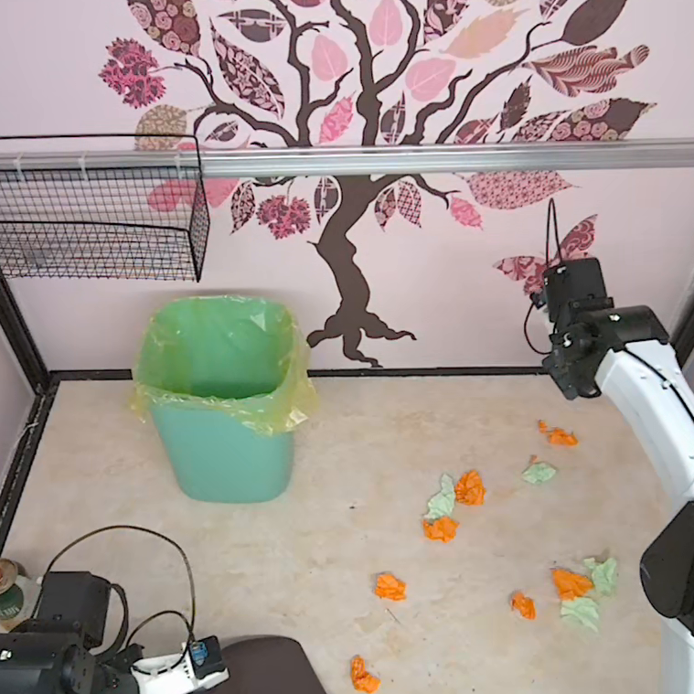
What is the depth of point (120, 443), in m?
1.121
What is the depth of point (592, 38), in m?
0.839
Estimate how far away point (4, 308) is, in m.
1.109
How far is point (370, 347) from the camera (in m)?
1.232
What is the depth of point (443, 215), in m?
1.046
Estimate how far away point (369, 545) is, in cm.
101.0
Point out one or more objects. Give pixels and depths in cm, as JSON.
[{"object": "green trash bin", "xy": [223, 379], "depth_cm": 102.9}, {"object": "black wire basket", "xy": [151, 224], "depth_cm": 81.9}]
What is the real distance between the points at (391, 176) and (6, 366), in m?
0.737
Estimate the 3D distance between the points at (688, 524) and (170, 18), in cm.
80.7
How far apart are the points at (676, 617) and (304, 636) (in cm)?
49.5
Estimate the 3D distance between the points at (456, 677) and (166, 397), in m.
0.529
